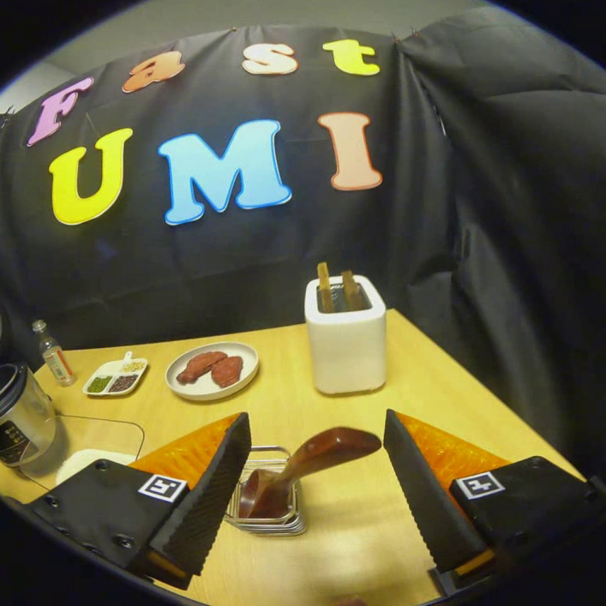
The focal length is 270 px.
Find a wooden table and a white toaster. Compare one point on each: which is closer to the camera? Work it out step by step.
Wooden table: pixel (476, 417), depth ≈ 31.1 cm
White toaster: pixel (346, 336), depth ≈ 36.5 cm
Comparison: 31.1 < 36.5
Answer: wooden table
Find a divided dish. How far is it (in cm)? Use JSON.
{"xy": [115, 380], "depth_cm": 49.2}
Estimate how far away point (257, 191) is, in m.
0.684
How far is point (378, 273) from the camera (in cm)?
83.4
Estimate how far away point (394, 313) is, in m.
0.680
